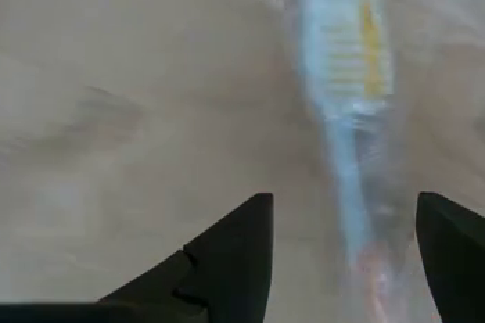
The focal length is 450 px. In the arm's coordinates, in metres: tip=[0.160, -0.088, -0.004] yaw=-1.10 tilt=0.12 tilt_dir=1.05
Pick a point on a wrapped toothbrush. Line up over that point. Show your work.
Wrapped toothbrush: at (347, 111)
Going straight down, the gripper lands at: (342, 192)
Offset right in the picture ≈ 0.001 m
Offset up in the picture ≈ 0.022 m
Picture right, in the arm's axes = (cos(yaw), sin(yaw)) = (cos(-1.10), sin(-1.10)) = (0.454, -0.891)
Picture up, in the arm's axes = (-sin(yaw), cos(yaw)) = (0.891, 0.454)
Move = offset right · picture right + offset up · picture up = 0.001 · (0.454, -0.891) + 0.022 · (0.891, 0.454) = (0.020, 0.009) m
Goal = tip + move = (0.160, -0.088) + (0.020, 0.009) = (0.180, -0.079) m
Length of the move = √(0.020² + 0.009²) = 0.022 m
Lined up before the move (within 0.02 m)? 0.022 ≥ 0.02, so no
